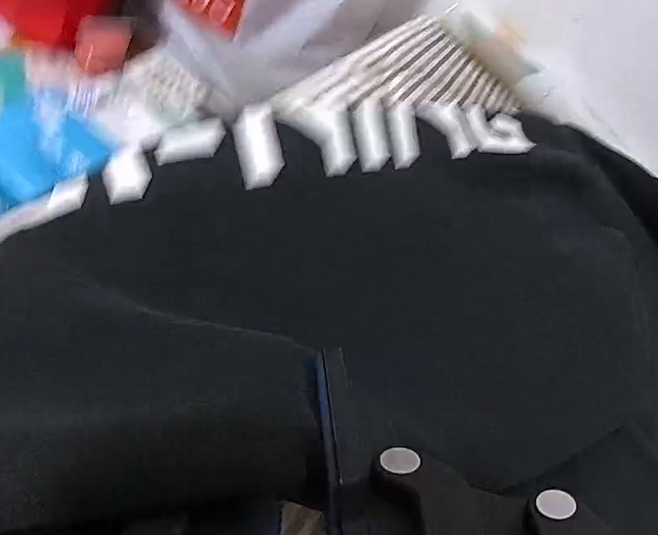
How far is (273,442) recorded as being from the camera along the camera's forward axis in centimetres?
7.8

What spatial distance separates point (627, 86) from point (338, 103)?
32.5 centimetres

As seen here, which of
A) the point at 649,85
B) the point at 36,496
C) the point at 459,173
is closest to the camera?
the point at 36,496

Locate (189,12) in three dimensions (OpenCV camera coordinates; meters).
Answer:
(-0.118, -0.217, 0.380)

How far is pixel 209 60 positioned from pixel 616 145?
1.264ft

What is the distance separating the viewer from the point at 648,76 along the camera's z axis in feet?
1.264

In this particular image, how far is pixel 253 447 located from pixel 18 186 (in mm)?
243

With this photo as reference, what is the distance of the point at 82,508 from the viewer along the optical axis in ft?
0.201

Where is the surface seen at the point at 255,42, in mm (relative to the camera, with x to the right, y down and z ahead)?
(-61, -190, 393)

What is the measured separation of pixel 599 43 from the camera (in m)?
0.389

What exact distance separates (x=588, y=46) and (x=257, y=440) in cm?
46.9

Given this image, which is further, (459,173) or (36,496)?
(459,173)

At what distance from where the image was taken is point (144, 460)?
0.221 feet

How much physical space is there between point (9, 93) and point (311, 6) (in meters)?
0.262

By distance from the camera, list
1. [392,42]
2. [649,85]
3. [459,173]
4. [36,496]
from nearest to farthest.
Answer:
1. [36,496]
2. [459,173]
3. [392,42]
4. [649,85]

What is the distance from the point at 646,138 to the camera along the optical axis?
0.415m

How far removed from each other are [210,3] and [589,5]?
34.2cm

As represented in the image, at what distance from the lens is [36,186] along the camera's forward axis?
0.814ft

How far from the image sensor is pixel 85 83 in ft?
1.206

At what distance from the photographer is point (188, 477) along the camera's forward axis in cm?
6.9

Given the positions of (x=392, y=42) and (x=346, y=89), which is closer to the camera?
(x=346, y=89)

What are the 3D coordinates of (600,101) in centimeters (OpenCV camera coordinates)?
(26.3, -15.4, 41.6)

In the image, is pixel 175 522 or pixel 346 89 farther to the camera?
pixel 346 89
